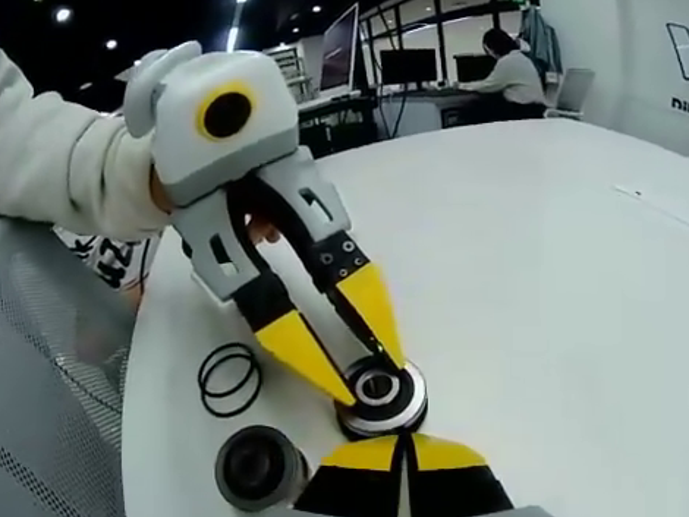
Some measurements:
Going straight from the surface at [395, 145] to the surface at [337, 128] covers 254.9 cm.
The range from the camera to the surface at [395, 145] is 59.5 cm.
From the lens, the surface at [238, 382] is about 17.0 cm away.
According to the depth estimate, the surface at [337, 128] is 290.3 cm from the camera.
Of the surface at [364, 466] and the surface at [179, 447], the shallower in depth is the surface at [364, 466].
